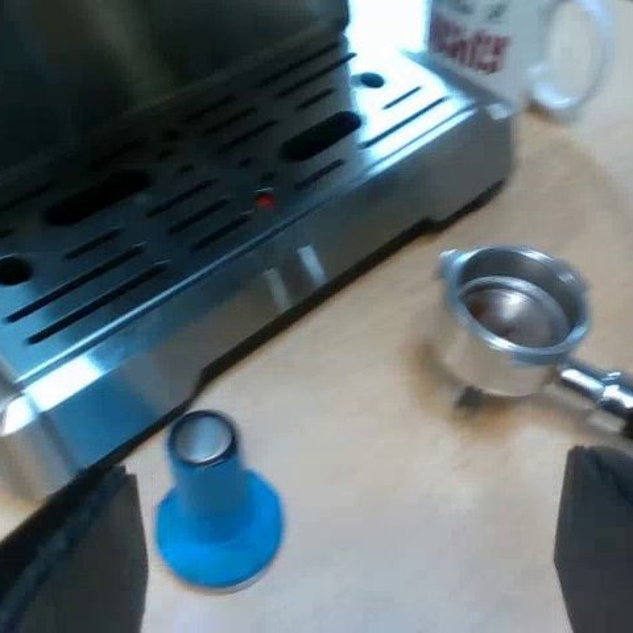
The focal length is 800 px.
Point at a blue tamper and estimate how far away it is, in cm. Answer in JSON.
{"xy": [215, 508], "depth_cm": 28.1}
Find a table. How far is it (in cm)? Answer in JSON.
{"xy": [400, 462], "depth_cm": 34.7}
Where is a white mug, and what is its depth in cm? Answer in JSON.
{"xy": [518, 46], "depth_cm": 48.5}
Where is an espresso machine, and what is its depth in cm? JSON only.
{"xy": [202, 224], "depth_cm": 36.0}
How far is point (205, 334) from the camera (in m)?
0.34
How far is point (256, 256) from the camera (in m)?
0.35
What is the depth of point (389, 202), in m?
0.39
